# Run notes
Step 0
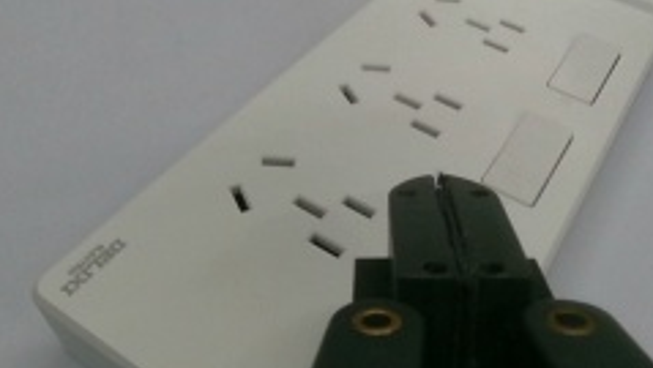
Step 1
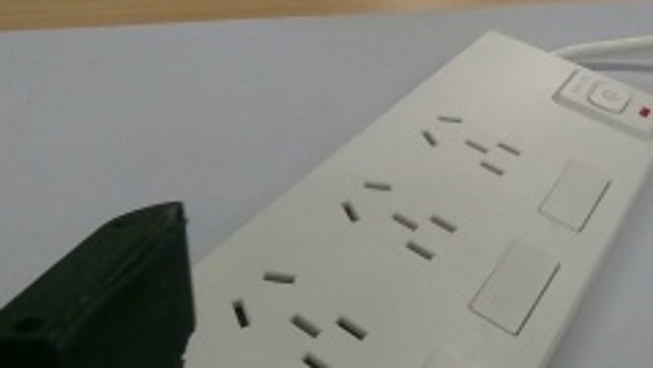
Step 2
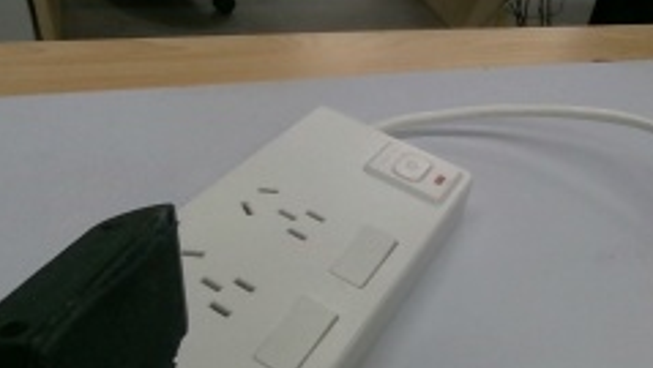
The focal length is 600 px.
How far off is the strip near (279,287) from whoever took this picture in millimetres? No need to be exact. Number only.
207

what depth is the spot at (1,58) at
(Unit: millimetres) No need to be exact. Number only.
372

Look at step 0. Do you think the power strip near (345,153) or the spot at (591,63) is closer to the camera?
power strip near (345,153)

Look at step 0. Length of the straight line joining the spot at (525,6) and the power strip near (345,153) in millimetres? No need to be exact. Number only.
91

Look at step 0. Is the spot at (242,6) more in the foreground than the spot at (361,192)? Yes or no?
no

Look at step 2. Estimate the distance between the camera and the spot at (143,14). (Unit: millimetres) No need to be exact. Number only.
1613

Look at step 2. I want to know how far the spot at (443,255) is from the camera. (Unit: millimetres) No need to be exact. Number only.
262

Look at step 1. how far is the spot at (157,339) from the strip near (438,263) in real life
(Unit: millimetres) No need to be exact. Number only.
93

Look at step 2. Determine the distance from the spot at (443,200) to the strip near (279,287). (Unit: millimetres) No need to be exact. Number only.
85

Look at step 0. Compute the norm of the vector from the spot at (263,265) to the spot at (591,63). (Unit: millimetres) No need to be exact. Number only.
116

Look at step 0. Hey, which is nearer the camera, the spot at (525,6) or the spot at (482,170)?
spot at (482,170)

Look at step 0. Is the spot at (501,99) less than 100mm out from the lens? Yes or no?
no

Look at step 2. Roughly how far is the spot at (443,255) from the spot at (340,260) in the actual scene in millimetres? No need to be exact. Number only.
64

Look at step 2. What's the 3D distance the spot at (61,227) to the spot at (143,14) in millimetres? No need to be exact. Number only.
1487

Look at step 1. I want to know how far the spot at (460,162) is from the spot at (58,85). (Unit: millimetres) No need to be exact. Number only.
165

